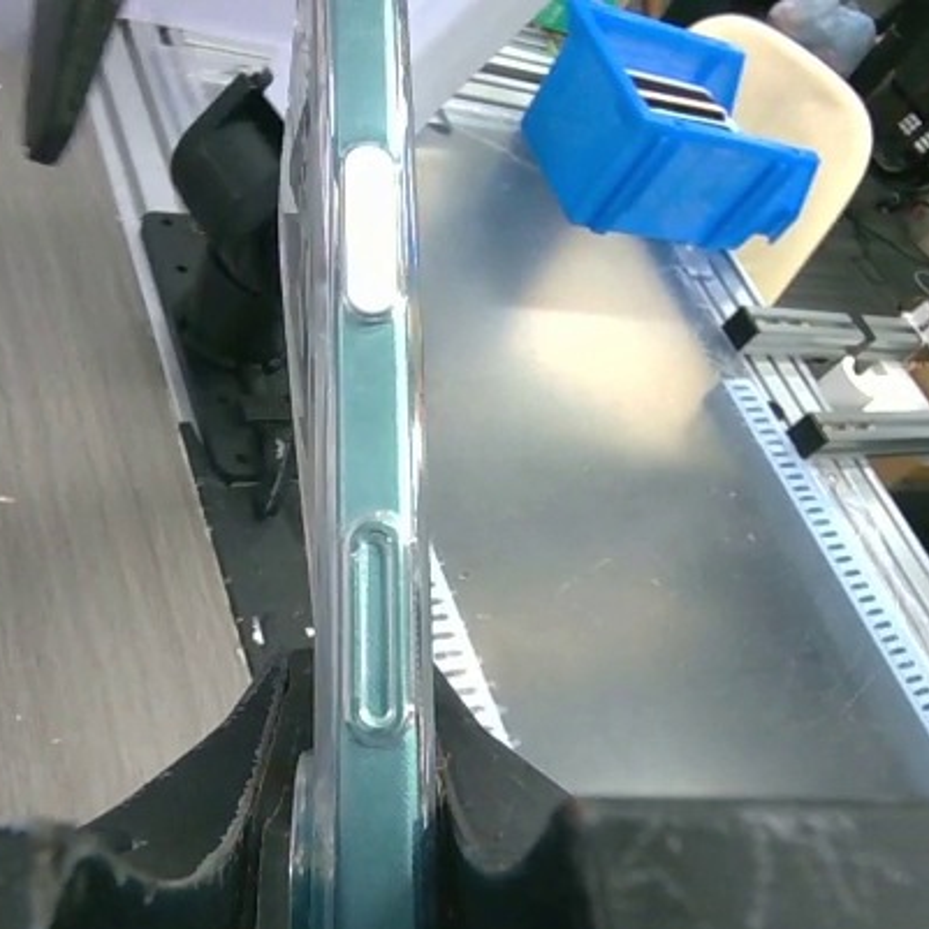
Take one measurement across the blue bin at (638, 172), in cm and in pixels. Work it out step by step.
True size: about 25.0 cm
Edges: (535, 95), (810, 186)
Apparent size = sqrt((810 - 535)^2 + (186 - 95)^2) = 290 px
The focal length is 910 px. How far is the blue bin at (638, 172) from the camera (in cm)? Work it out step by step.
Depth = focal length * true size / apparent size = 910 * 25.0 / 290 = 78.4 cm
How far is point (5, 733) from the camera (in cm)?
38.0
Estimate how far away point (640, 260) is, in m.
0.783
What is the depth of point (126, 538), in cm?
45.0
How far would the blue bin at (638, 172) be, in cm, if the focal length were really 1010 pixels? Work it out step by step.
Depth = focal length * true size / apparent size = 1010 * 25.0 / 290 = 87.1 cm
